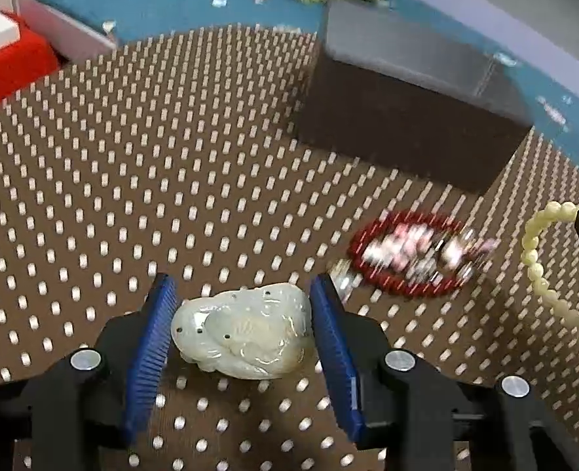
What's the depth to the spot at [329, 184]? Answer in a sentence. The camera is separated from the spot at [329, 184] by 9.2in.
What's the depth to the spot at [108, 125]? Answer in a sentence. The camera is separated from the spot at [108, 125] by 8.7in.
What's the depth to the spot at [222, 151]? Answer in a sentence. The camera is separated from the spot at [222, 151] by 9.2in.
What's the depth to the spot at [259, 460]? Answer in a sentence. The camera is separated from the spot at [259, 460] by 5.5in.
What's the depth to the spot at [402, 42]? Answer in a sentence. The camera is separated from the spot at [402, 42] by 10.7in.
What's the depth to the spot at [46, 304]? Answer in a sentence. The camera is separated from the spot at [46, 304] by 6.0in.
